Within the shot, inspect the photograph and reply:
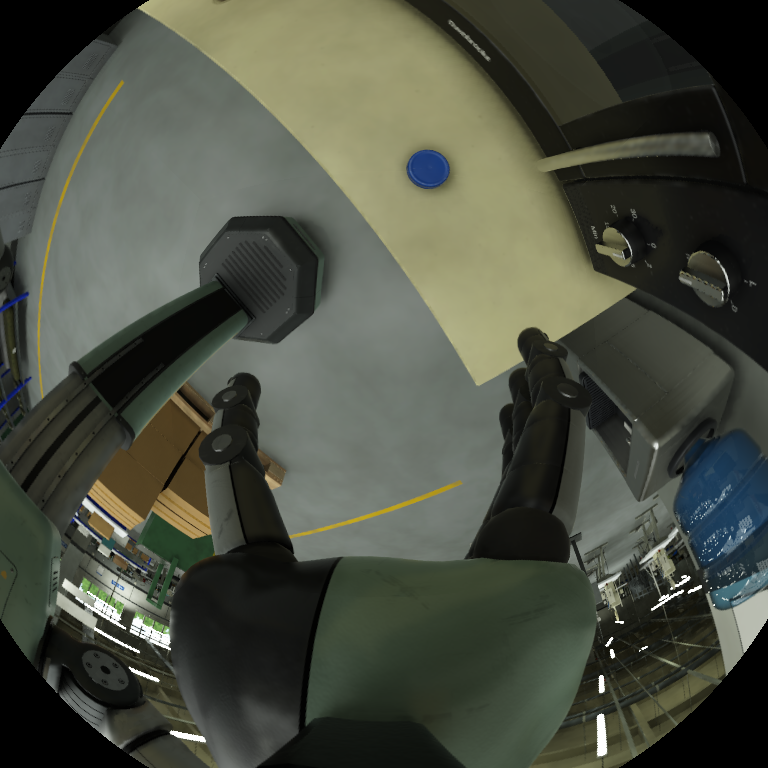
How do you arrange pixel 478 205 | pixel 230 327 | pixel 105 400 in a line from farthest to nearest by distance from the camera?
pixel 230 327, pixel 105 400, pixel 478 205

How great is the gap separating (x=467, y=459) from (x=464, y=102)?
1838 mm

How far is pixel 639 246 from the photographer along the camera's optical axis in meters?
0.129

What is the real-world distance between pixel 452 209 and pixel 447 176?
37 millimetres

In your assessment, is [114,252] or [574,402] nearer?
[574,402]

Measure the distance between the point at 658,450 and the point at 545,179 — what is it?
1.718ft

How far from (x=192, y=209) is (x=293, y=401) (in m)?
1.194

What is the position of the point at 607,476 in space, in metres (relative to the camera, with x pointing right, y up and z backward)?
(2.268, -0.939, -1.983)

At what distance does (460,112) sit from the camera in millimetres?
167

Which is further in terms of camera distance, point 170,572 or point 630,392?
point 170,572

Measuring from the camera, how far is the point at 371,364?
1356 mm

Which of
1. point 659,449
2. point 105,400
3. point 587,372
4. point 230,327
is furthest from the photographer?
point 230,327

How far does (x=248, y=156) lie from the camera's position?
0.784m

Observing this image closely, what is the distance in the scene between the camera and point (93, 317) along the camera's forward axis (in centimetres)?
113.8

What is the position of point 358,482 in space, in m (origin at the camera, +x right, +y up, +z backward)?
(-0.186, -0.719, -1.888)

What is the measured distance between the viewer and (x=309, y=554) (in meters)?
2.795

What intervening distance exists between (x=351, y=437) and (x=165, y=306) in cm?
126.1

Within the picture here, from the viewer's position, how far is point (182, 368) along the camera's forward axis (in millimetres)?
580

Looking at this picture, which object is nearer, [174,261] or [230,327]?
[230,327]

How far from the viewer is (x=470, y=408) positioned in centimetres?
150.0

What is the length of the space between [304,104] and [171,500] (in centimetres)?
179.7

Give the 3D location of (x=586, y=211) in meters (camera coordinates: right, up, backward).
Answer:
(0.203, 0.173, -0.179)

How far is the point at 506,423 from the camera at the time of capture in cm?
13.3
